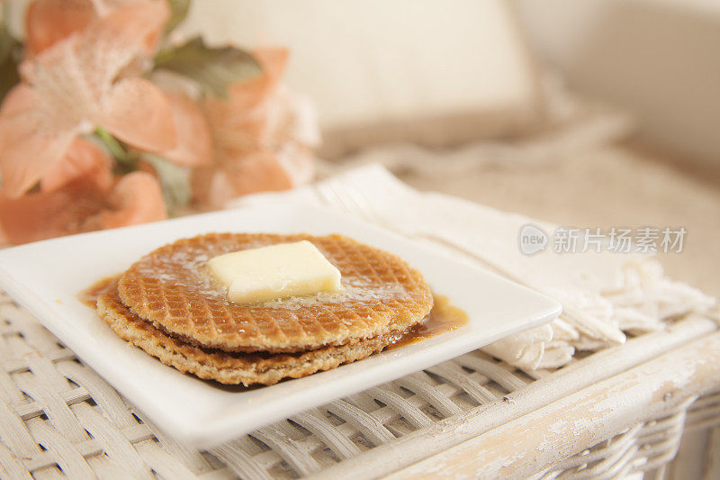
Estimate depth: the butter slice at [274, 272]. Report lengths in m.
Approximately 0.324 m.
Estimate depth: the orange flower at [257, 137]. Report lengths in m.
Approximately 0.465 m.
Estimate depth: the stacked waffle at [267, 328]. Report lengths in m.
Approximately 0.305 m.
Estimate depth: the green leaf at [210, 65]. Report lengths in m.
Approximately 0.445 m.
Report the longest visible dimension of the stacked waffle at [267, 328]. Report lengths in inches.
Estimated 3.9 in.
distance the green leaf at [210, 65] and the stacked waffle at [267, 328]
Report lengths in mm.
About 176 mm apart.
